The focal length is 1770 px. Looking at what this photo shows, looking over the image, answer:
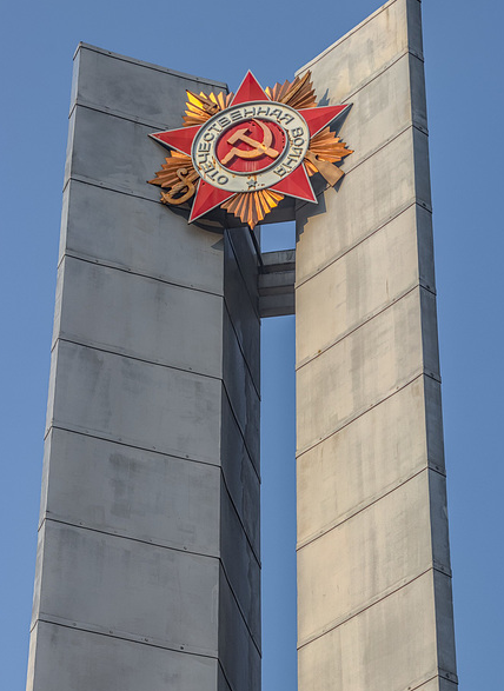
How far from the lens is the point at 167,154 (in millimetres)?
29169

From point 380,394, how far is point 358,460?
0.99m

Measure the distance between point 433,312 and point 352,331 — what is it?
135 cm

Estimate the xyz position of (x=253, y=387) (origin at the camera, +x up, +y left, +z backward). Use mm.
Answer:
(-705, -29, -29405)

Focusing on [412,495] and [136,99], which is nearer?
[412,495]

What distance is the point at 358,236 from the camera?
1057 inches

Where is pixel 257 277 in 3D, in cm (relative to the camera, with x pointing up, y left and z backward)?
(117, -9, -3024)

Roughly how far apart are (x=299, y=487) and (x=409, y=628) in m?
3.48

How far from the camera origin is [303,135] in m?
28.2

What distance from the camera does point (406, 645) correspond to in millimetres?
22609

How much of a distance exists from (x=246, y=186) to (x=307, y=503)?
5.72m

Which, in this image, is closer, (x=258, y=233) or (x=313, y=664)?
(x=313, y=664)

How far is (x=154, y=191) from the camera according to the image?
94.1 feet

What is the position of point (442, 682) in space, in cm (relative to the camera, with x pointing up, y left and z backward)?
(-417, -236, -2190)

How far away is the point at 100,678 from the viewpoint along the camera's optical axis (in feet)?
78.0

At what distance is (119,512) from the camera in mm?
25345

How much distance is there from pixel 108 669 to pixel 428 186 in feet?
28.4

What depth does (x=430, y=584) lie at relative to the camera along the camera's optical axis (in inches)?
894

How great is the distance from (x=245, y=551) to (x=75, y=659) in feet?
14.5

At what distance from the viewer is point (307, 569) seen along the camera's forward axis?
24.7 m
